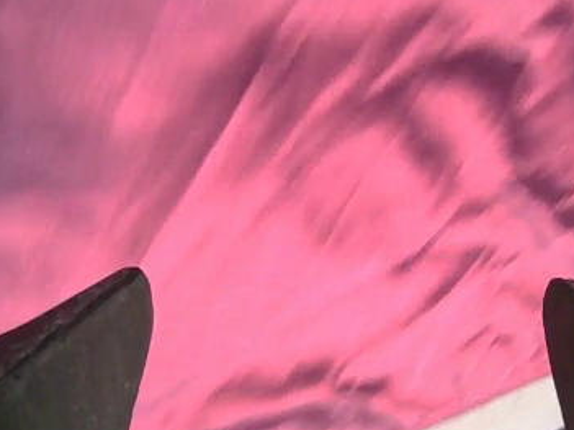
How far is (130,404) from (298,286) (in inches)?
3.80

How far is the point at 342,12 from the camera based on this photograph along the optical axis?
18.5 centimetres

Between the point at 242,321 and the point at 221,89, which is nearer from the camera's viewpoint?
the point at 221,89

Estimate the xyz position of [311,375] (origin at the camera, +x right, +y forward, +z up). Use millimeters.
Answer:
(10, 262, -60)

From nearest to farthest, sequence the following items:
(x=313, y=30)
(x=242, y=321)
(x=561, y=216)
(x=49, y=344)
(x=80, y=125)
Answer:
(x=49, y=344), (x=80, y=125), (x=313, y=30), (x=242, y=321), (x=561, y=216)

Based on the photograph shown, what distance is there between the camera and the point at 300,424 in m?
0.27

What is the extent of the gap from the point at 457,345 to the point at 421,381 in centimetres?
2.4

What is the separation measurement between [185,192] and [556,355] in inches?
3.96

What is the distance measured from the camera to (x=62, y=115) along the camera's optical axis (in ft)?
0.51

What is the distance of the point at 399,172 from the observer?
233 mm

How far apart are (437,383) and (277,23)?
0.21 meters

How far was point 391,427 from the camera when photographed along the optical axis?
322mm

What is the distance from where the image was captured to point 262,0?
0.555ft

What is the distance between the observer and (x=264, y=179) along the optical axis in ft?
0.65

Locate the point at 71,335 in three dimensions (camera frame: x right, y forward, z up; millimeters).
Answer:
(-33, 113, -19)

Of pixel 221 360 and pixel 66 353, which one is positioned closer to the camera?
pixel 66 353

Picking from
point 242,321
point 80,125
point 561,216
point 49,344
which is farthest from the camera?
point 561,216

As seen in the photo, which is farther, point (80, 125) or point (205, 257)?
point (205, 257)

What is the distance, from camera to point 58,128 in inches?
6.20

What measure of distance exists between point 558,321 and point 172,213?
10.1 centimetres

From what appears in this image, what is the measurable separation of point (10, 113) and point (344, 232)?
0.12m

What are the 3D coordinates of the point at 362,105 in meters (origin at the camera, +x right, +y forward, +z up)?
(0.023, 0.206, 0.032)

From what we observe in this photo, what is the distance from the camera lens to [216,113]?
0.587 ft
